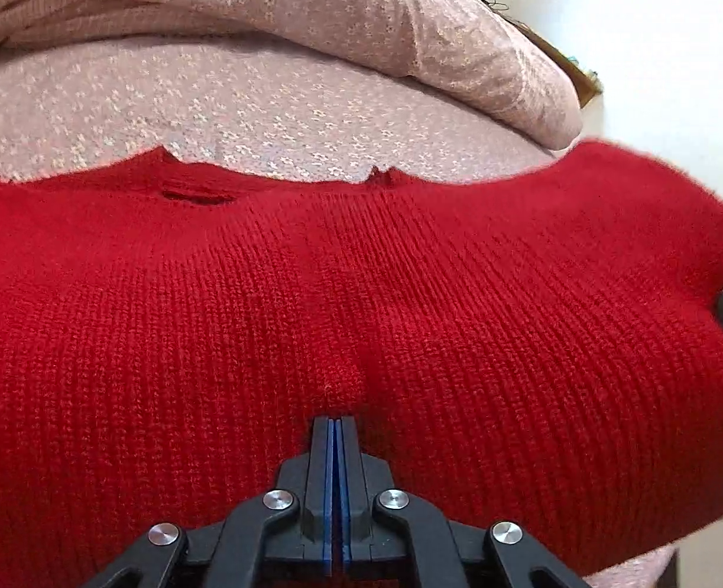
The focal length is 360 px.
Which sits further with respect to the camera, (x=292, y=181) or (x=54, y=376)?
(x=292, y=181)

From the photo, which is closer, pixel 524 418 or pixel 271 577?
pixel 271 577

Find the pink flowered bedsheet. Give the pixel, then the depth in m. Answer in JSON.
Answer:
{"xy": [236, 110], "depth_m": 0.274}

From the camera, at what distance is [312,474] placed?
79 millimetres

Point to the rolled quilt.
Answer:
(271, 2)

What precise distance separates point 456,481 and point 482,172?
399 millimetres

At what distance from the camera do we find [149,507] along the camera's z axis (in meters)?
0.076

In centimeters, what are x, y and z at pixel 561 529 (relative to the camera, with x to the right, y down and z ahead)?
(6.5, 7.0, 8.2)

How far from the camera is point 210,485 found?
0.281 feet

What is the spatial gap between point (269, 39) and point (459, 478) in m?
0.522

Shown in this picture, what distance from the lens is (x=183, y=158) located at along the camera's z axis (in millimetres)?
217

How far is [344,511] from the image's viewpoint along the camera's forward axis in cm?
6.9

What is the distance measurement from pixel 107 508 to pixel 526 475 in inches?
4.81

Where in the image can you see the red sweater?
[271, 316]

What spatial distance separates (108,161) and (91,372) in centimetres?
17.7

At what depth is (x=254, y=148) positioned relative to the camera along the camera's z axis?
25.2 centimetres

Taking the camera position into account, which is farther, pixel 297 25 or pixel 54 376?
pixel 297 25

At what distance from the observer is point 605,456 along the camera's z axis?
0.085 m

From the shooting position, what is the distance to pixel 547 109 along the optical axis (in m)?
0.625

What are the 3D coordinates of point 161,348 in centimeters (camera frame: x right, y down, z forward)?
(-6.2, 1.6, 10.0)
